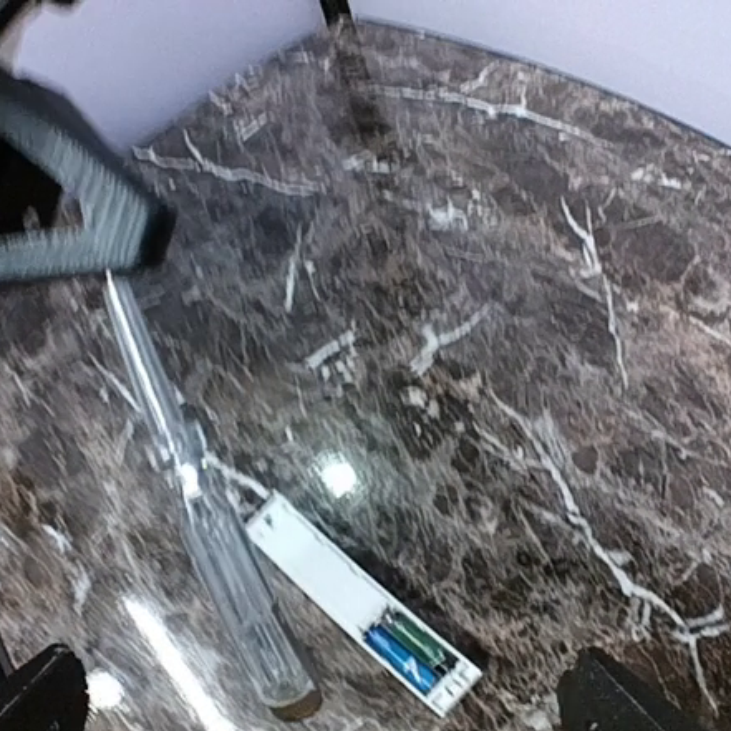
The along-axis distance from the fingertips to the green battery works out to 5 inches.
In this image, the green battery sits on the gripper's right.
